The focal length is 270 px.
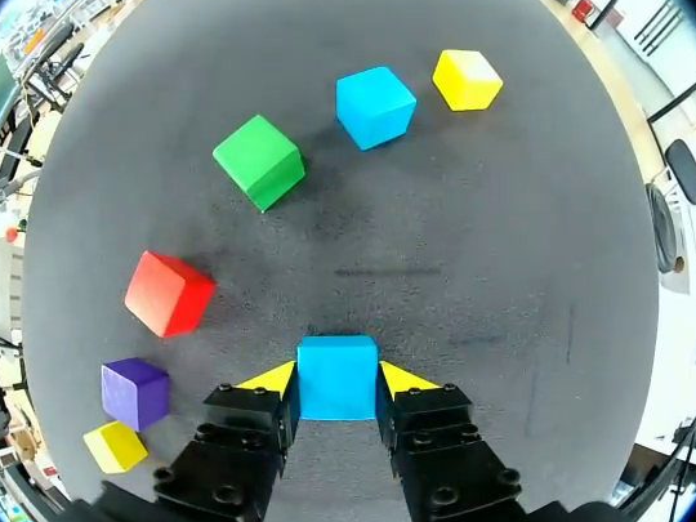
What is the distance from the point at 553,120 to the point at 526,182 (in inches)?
3.27

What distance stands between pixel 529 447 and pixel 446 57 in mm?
255

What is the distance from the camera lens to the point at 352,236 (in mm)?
134

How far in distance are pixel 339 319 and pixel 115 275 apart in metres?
0.147

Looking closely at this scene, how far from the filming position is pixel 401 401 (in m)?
0.068

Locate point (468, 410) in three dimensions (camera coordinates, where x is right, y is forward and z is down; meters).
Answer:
(0.034, 0.062, 0.042)

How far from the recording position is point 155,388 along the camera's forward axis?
0.106 meters

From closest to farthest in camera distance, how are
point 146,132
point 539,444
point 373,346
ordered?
1. point 373,346
2. point 539,444
3. point 146,132

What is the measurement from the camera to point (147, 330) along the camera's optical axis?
0.409 feet

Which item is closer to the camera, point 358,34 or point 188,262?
point 188,262

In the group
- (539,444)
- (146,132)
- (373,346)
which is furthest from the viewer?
(146,132)

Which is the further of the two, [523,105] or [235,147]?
[523,105]

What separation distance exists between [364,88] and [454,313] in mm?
122

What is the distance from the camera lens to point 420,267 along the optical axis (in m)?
0.133

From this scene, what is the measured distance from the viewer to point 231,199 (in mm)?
136

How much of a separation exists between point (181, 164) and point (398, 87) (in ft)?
0.439

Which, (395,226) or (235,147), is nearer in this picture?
(235,147)

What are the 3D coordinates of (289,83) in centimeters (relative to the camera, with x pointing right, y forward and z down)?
(-3.8, 14.8, -11.7)

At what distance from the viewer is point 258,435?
0.059 meters

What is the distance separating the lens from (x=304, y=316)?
12.8cm

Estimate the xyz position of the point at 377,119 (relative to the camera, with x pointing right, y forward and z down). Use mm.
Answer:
(14, 117, -68)

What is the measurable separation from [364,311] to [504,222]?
0.095 metres

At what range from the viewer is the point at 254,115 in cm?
14.4
